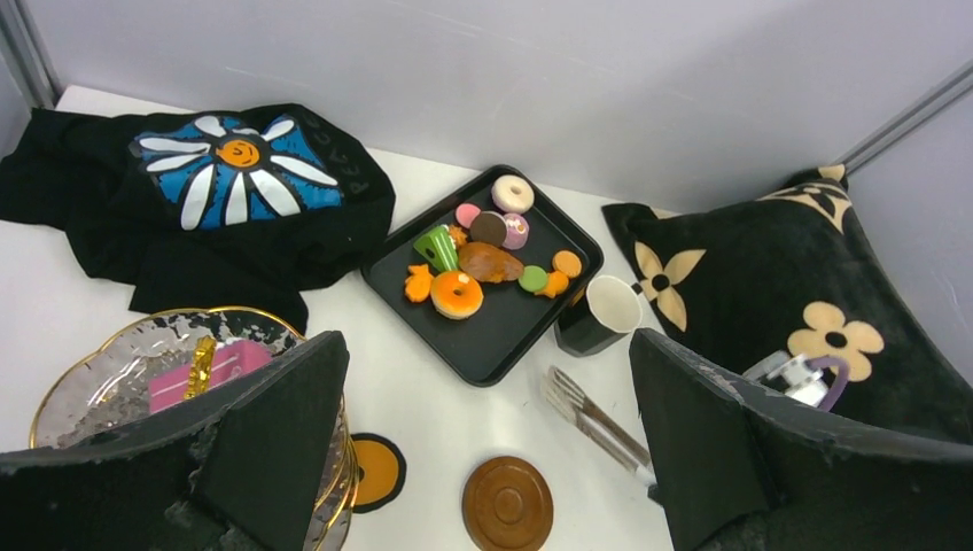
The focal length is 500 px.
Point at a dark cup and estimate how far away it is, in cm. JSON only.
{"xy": [598, 316], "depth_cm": 61.7}
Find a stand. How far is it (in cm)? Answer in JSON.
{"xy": [126, 357], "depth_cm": 29.1}
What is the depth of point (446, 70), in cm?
65.5
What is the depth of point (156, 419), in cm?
8.2
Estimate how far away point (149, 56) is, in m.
0.601
